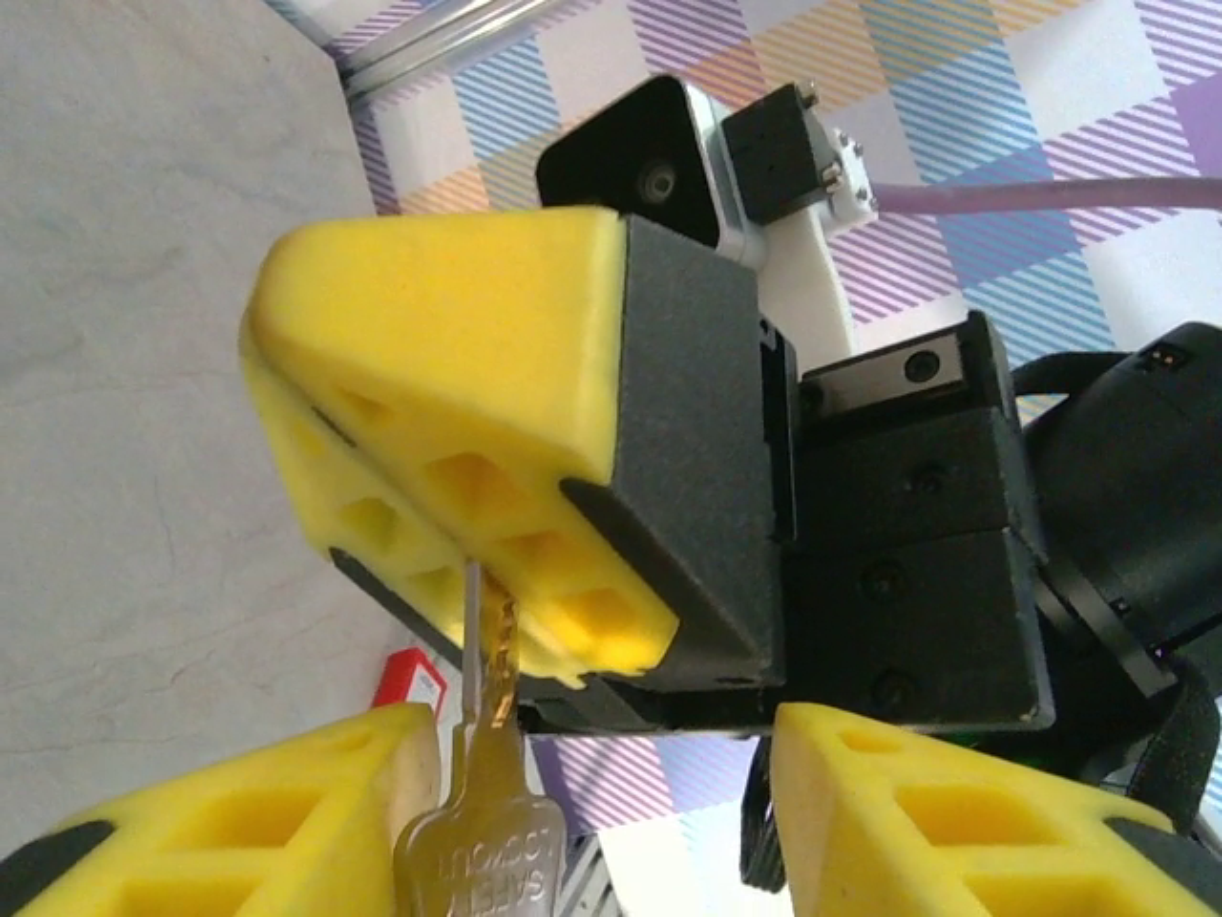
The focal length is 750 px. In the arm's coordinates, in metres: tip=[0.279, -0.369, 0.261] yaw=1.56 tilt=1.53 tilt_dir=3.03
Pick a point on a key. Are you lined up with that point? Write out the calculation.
Key: pixel (480, 845)
Where the gripper would land, going straight down: (606, 744)
Gap right in the picture: about -0.005 m
Gap up in the picture: about -0.013 m
Picture right, in the arm's axes = (cos(yaw), sin(yaw)) = (cos(1.56), sin(1.56)) = (0.011, 1.000)
Picture up, in the arm's axes = (-sin(yaw), cos(yaw)) = (-1.000, 0.011)
Move = gap right * picture right + gap up * picture up = -0.005 * (0.011, 1.000) + (-0.013) * (-1.000, 0.011) = (0.013, -0.005) m
New position = tip + move = (0.279, -0.369) + (0.013, -0.005) = (0.292, -0.374) m
Distance to move = sqrt(0.013^2 + (-0.005)^2) = 0.014 m
Lined up (within 0.02 m)? 0.014 < 0.02, so yes
